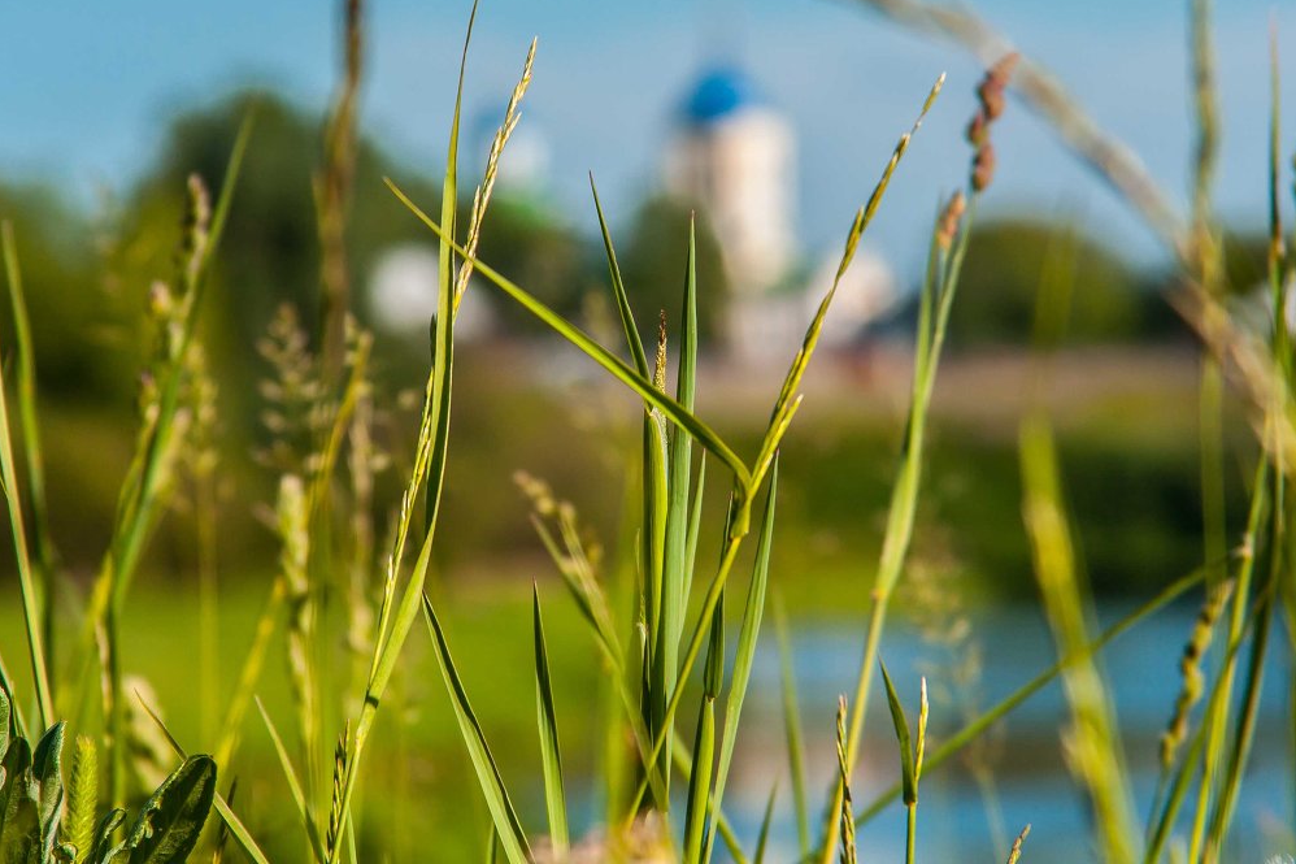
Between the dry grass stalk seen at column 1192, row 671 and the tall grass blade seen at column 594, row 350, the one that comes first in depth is the tall grass blade.
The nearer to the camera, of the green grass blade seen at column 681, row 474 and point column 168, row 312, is the green grass blade seen at column 681, row 474.
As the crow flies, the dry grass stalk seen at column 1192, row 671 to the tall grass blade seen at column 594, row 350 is 11 inches.
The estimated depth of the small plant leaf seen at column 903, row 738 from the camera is 29 inches.
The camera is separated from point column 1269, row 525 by 37 inches.
